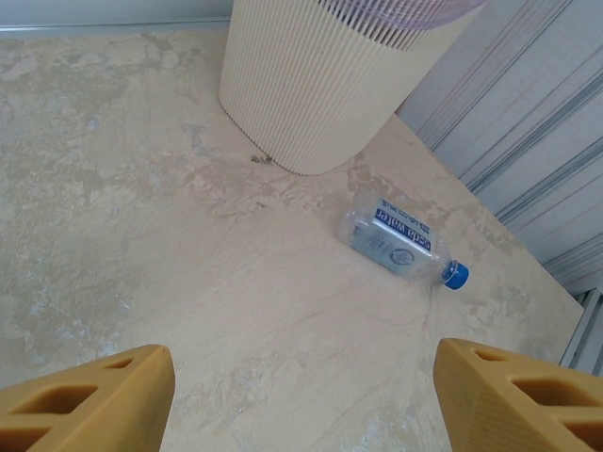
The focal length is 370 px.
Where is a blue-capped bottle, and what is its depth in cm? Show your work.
Pixel: (396, 240)
Opposite edges: (348, 211), (464, 281)
Span in pixels = √((464 − 348)² + (281 − 211)²) = 135 px
Real span ≈ 16.1 cm
Distance from the camera = focal length × real span ÷ span in pixels = 370 × 16.1 ÷ 135 = 44.1 cm
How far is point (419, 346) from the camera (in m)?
0.41
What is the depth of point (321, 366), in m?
0.35
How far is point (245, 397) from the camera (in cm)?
31.0
